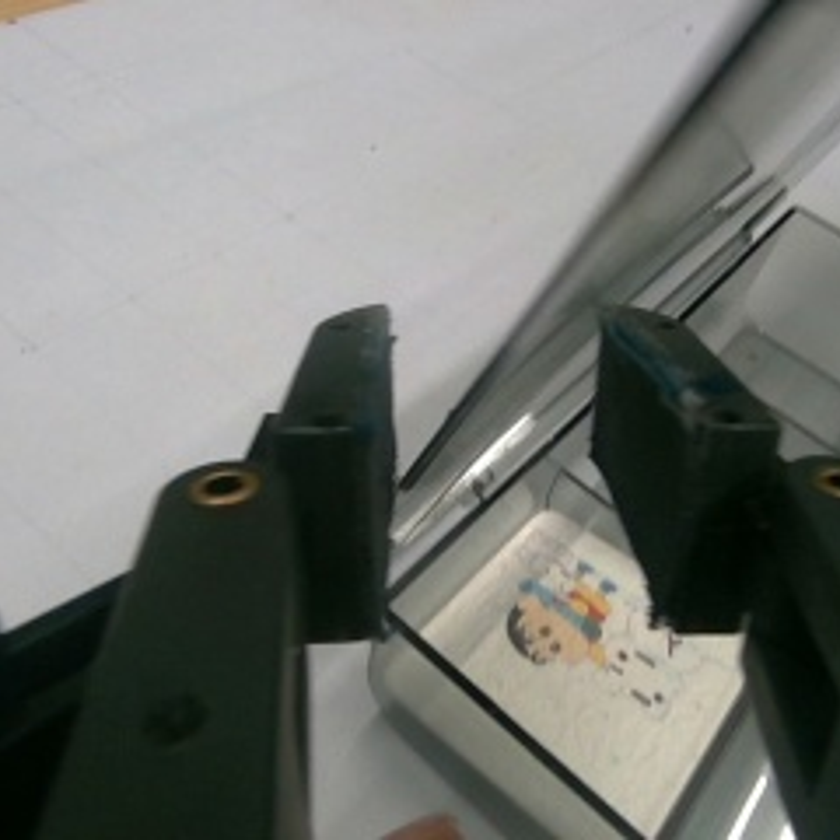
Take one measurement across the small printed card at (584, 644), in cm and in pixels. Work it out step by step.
Physical size ~ 5.7 cm
Edges: (492, 563), (705, 750)
Size in the image = sqrt((705 - 492)**2 + (750 - 563)**2) = 283 px
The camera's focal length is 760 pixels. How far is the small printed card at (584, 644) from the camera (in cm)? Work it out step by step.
Depth = focal length * physical size / size in the image = 760 * 5.7 / 283 = 15.3 cm
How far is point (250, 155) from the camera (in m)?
0.267
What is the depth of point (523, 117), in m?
0.317
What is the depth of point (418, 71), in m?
0.324
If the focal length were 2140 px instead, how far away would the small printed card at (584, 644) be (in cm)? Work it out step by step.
Depth = focal length * physical size / size in the image = 2140 * 5.7 / 283 = 43.1 cm
